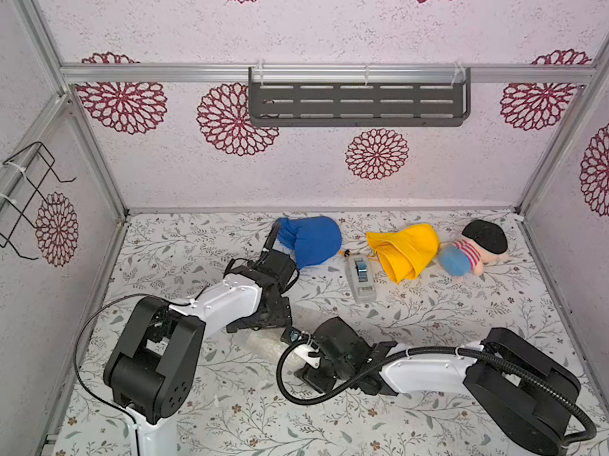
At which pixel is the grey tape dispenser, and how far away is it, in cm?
(361, 266), 105.0 cm
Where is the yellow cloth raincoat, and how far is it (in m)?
(403, 252), 1.045 m
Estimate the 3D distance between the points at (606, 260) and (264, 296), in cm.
78.8
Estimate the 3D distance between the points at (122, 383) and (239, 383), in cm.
42.4
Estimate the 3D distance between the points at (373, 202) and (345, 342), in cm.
64.7
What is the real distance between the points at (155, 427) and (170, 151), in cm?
77.7
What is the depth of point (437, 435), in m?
0.85
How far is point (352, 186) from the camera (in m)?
1.23
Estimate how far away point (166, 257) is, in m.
1.14
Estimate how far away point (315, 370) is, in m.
0.82
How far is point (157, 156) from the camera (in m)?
1.13
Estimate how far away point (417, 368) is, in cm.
60.3
